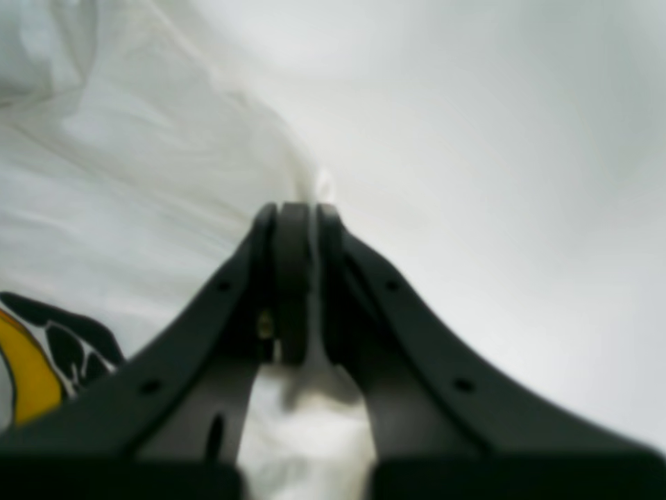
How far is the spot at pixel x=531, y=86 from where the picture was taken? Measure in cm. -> Approx. 19.2 cm
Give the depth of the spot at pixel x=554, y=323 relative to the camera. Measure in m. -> Approx. 0.203 m
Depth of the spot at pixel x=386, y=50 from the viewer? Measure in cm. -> Approx. 19.4 cm
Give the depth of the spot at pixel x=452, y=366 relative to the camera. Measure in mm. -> Approx. 64 mm
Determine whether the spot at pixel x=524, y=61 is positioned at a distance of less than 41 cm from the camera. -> Yes
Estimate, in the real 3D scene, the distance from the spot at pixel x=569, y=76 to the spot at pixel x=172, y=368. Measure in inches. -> Approx. 8.5 in
